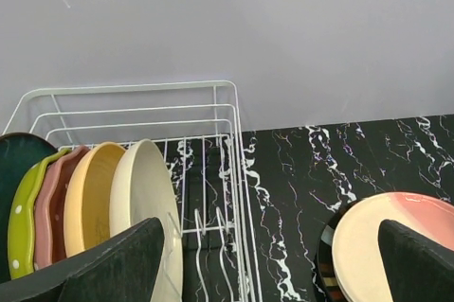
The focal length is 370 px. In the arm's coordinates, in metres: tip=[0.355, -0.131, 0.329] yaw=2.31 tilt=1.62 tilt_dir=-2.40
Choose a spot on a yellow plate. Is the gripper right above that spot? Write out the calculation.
Yellow plate: at (21, 229)
Spot straight below the gripper: below the picture
Error right in the picture ≈ -0.202 m
Error up in the picture ≈ 0.086 m
Picture right, in the arm's axes = (cos(yaw), sin(yaw)) = (cos(2.31), sin(2.31)) = (-0.674, 0.739)
Picture up, in the arm's axes = (-sin(yaw), cos(yaw)) = (-0.739, -0.674)
Move = error right × picture right + error up × picture up = -0.202 × (-0.674, 0.739) + 0.086 × (-0.739, -0.674) = (0.073, -0.207) m
Goal = tip + move = (0.355, -0.131) + (0.073, -0.207) = (0.428, -0.338) m
Length of the move = √(0.073² + (-0.207)²) = 0.219 m
Lined up (within 0.02 m)? 0.219 ≥ 0.02, so no
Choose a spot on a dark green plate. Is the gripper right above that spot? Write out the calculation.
Dark green plate: at (4, 161)
Spot straight below the gripper: below the picture
Error right in the picture ≈ -0.246 m
Error up in the picture ≈ 0.154 m
Picture right, in the arm's axes = (cos(yaw), sin(yaw)) = (cos(2.31), sin(2.31)) = (-0.674, 0.739)
Picture up, in the arm's axes = (-sin(yaw), cos(yaw)) = (-0.739, -0.674)
Move = error right × picture right + error up × picture up = -0.246 × (-0.674, 0.739) + 0.154 × (-0.739, -0.674) = (0.052, -0.286) m
Goal = tip + move = (0.355, -0.131) + (0.052, -0.286) = (0.407, -0.417) m
Length of the move = √(0.052² + (-0.286)²) = 0.291 m
Lined up (within 0.02 m)? 0.291 ≥ 0.02, so no
